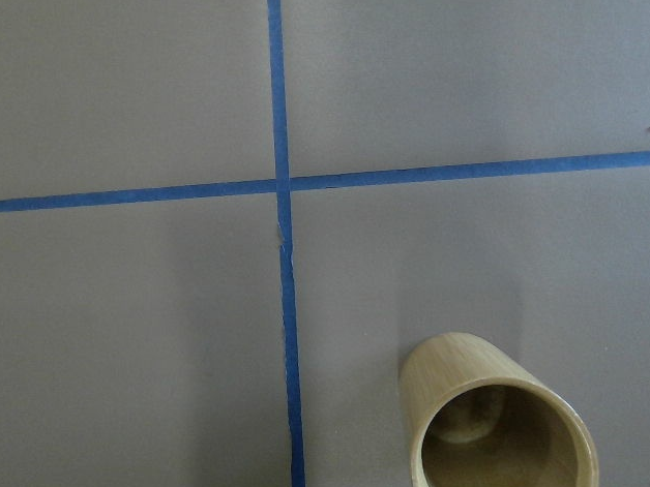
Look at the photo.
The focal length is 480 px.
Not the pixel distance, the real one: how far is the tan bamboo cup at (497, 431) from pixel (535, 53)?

That's roughly 26.9 centimetres.

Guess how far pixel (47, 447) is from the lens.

It's about 37.3 centimetres away.

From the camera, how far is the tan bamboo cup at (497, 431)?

Close to 32.9 centimetres.

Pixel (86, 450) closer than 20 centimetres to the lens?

No

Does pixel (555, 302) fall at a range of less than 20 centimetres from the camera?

No

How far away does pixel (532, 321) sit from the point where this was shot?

33.9 centimetres from the camera.

